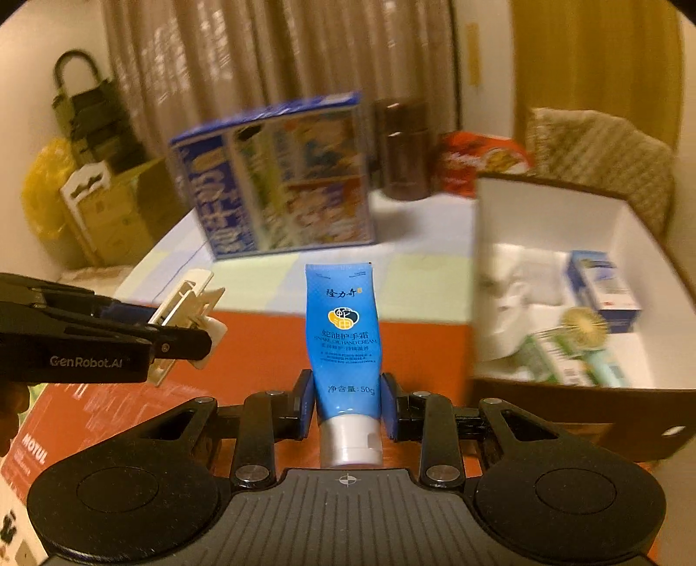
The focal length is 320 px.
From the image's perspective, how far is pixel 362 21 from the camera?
3.340ft

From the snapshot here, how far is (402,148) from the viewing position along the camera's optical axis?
21.28 inches

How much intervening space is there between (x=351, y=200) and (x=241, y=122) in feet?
0.623

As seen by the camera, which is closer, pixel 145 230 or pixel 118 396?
pixel 118 396

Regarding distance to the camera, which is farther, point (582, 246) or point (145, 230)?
point (145, 230)

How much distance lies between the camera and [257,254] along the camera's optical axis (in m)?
0.516

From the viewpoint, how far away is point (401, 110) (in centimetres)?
50.0

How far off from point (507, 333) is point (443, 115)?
133.9 centimetres

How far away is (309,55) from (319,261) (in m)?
1.244

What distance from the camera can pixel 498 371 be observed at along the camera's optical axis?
29.6 centimetres

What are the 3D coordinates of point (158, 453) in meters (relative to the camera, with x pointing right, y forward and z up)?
(-0.041, 0.057, -0.033)

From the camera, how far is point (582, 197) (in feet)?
1.165

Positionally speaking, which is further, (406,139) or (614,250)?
(406,139)

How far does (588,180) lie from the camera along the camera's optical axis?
1.700 ft

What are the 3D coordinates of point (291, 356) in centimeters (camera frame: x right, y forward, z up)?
(-6.1, 35.7, -6.1)

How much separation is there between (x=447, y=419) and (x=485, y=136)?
588mm

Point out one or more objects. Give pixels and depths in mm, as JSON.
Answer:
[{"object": "white cap", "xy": [351, 441], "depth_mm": 112}, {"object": "red printed cardboard sheet", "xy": [261, 339], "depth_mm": 382}, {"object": "small blue-and-white carton", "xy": [602, 289], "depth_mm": 299}]

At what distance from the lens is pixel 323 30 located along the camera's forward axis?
1.093 metres
